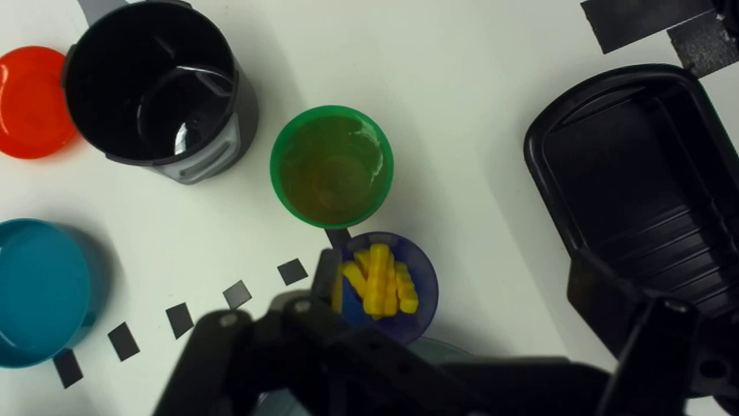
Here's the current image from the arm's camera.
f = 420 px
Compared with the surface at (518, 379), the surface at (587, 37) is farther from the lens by 10.7 inches.
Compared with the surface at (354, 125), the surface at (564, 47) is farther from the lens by 3.3 inches.
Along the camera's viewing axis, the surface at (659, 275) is 13.4 inches out.
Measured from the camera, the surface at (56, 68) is 14.3 inches away.
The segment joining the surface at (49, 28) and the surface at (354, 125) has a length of 12.0 inches.
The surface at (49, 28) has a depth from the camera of 14.6 inches.
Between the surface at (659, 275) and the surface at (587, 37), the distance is 8.1 inches.
